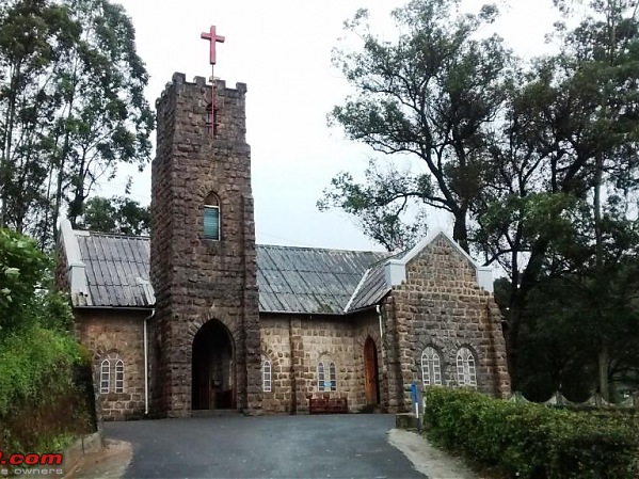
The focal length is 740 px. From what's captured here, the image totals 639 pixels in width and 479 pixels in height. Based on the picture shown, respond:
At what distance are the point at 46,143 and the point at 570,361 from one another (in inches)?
986

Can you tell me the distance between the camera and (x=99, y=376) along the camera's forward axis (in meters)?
20.7

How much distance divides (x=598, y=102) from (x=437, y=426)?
58.1 feet

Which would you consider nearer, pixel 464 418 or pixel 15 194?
pixel 464 418

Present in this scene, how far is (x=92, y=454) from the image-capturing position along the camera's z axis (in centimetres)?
1275

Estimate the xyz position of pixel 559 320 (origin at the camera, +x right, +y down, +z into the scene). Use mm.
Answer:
(8982, 3039, 28082)

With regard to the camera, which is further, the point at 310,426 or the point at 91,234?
the point at 91,234

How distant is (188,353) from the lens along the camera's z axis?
20.1 metres

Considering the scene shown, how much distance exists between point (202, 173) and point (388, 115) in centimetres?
1212

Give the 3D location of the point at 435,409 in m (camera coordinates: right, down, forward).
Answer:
(2.26, 3.30, 14.47)

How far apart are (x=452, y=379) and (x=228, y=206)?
8.71 m

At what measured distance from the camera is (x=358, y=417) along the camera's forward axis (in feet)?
66.0

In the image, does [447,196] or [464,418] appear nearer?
[464,418]

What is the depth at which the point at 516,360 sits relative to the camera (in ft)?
106

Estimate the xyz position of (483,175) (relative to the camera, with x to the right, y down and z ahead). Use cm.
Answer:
(670, -261, 3049)

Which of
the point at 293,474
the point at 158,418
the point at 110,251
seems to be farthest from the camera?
the point at 110,251

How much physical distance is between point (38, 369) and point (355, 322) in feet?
47.2

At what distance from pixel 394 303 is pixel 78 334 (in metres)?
9.31

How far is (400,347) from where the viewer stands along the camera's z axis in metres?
22.1

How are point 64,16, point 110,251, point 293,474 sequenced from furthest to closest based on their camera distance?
1. point 64,16
2. point 110,251
3. point 293,474

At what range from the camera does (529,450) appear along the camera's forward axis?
10.9 meters

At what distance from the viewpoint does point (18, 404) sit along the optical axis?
10.1 meters

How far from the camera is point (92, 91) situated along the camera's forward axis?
33.9m
